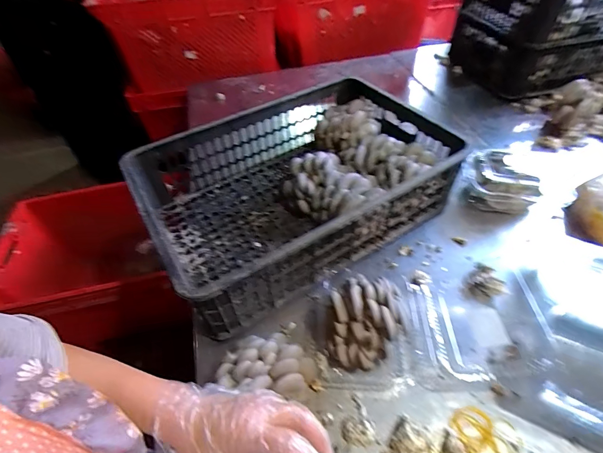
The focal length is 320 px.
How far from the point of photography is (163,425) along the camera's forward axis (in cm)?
30.1

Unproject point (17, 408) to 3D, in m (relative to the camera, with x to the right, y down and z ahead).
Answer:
(-0.175, 0.112, 0.200)

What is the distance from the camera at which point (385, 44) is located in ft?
4.57

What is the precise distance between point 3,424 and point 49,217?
1.17 metres

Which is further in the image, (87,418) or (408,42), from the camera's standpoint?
(408,42)

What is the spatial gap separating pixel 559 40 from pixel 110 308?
1.40 metres

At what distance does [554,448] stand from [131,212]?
4.001 feet

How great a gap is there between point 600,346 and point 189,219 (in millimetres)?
770

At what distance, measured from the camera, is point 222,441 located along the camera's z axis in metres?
0.28

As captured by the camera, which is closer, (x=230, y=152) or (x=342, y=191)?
(x=342, y=191)

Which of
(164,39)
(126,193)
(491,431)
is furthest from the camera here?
(164,39)

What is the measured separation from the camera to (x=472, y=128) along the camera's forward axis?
900 millimetres

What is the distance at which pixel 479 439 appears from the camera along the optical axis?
0.44 metres

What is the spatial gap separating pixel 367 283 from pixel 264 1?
1.06 meters

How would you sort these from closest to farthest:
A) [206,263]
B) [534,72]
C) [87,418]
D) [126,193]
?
1. [87,418]
2. [206,263]
3. [534,72]
4. [126,193]

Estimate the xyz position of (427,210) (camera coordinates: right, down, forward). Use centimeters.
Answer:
(27.0, -3.5, 69.7)

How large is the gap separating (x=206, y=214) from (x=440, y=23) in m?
2.12

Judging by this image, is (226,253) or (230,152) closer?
(226,253)

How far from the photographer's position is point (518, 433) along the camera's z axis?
1.468 ft

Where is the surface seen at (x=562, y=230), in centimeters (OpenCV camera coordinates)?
(52.5, 0.8, 65.3)

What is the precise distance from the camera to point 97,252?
1191 mm

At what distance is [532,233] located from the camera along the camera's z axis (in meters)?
0.67

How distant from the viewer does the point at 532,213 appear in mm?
703
